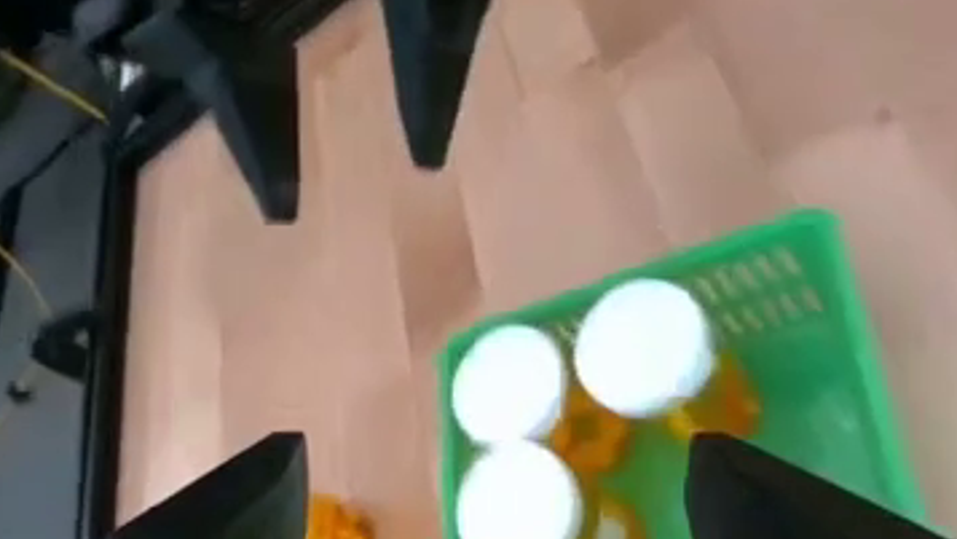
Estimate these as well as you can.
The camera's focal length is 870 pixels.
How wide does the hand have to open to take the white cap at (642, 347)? About 44 mm, judging by the image.
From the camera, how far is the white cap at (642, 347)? Looks like 281 mm.
